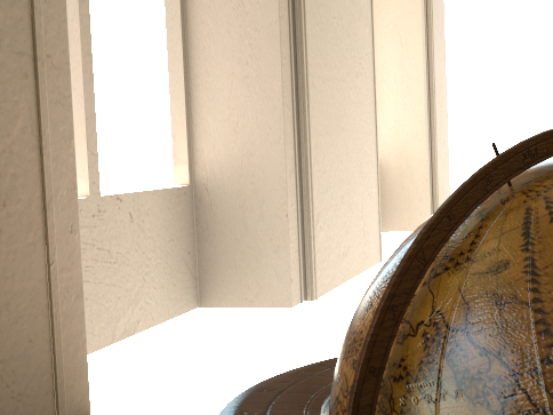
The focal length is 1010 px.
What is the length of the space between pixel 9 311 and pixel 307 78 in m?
5.36

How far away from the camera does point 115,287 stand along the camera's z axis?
25.7ft

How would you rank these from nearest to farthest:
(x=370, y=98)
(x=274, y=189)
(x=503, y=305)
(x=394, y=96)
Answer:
(x=503, y=305), (x=274, y=189), (x=370, y=98), (x=394, y=96)

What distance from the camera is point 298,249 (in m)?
9.40

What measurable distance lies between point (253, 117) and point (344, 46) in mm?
2217

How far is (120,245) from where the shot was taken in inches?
312

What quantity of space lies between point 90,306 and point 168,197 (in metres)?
1.68

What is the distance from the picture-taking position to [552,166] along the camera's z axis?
5.06 feet

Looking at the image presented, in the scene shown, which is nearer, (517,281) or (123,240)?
(517,281)

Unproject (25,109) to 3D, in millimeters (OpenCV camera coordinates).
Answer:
(-1184, -463, 4795)

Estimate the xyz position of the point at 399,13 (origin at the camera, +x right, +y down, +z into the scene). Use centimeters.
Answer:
(200, -316, 1657)

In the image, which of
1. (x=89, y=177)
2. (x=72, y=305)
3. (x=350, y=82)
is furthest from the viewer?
(x=350, y=82)

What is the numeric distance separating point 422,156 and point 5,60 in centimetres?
1250

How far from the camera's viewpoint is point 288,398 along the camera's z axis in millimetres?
1763

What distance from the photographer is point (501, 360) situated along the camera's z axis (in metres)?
1.29

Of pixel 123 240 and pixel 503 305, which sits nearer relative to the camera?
pixel 503 305

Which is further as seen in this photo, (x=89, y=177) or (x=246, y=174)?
(x=246, y=174)

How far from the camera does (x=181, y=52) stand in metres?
9.23

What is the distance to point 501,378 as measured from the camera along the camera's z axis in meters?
1.29

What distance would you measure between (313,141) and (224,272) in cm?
152

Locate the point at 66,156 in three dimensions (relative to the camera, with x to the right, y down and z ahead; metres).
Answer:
(-1.10, -0.27, 5.33)

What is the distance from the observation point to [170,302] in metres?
8.81

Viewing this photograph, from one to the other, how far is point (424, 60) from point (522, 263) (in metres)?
15.6
